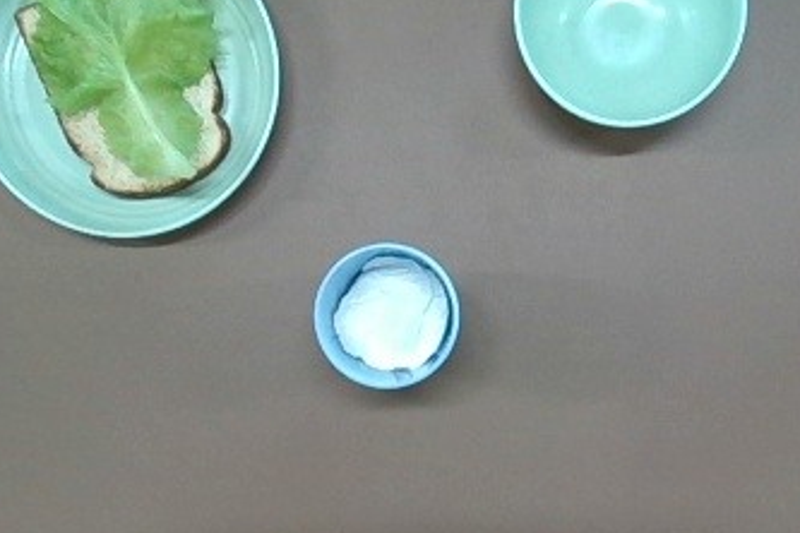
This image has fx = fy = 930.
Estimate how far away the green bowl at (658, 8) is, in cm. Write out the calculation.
Physical size ~ 13.5 cm
Endpoints: (515, 8), (745, 8)
Size in pixels = 745 - 515 = 230 px
Depth = focal length * physical size / size in pixels = 930 * 13.5 / 230 = 54.6 cm
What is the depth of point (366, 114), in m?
0.599
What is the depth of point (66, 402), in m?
0.617
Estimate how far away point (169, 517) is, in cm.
62.3
